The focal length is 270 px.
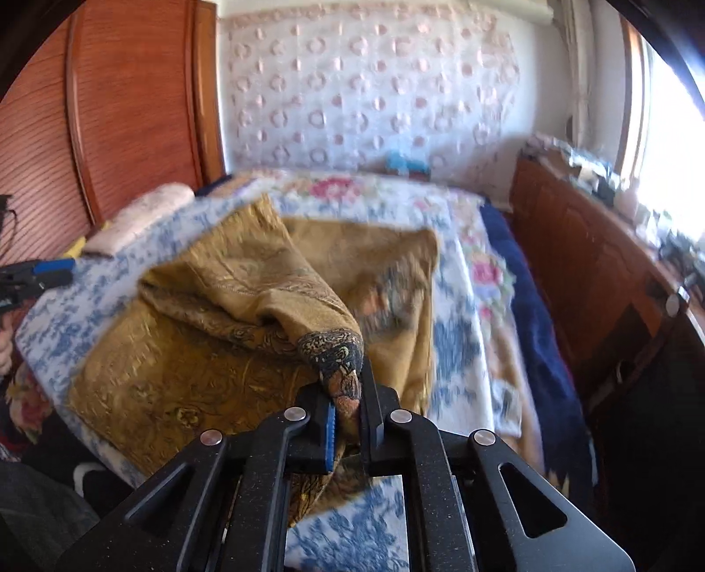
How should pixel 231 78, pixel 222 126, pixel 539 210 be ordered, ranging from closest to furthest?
1. pixel 539 210
2. pixel 231 78
3. pixel 222 126

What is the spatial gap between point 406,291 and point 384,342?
0.211 ft

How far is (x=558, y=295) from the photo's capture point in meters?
1.130

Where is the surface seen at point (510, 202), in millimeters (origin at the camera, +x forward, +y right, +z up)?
(1789, 1305, 706)

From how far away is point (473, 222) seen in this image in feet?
3.446

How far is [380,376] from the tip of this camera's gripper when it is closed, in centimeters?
6.1

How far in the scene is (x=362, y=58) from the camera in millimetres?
1405

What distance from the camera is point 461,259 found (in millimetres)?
328

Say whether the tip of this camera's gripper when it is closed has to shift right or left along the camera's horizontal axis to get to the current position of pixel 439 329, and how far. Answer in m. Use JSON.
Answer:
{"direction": "right", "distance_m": 0.084}

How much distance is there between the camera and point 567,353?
96.3cm

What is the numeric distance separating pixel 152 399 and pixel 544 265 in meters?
1.770

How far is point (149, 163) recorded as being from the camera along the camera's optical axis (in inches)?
33.91

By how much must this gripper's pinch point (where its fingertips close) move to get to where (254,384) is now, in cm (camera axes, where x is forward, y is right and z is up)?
(3.8, -6.3, -2.6)

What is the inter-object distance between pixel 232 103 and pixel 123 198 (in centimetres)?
154.5

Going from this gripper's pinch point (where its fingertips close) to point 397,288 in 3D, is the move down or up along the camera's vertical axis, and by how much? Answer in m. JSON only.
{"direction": "up", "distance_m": 0.039}

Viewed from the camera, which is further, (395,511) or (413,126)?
(413,126)

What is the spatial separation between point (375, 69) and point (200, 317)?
81.36 inches

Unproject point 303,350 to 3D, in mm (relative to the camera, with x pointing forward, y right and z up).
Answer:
(107, -17, -24)

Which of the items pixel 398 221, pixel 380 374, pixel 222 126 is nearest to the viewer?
pixel 380 374

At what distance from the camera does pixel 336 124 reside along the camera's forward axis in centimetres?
178.4

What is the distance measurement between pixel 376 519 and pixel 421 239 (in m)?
0.257

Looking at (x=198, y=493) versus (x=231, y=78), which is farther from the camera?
(x=231, y=78)

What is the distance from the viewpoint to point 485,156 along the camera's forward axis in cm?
166.7

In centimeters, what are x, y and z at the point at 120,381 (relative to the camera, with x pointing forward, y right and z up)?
(15.2, -18.0, -7.2)

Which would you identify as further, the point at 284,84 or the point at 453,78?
the point at 284,84

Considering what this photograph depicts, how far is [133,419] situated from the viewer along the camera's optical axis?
13.5 centimetres

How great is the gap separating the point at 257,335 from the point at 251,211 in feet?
0.665
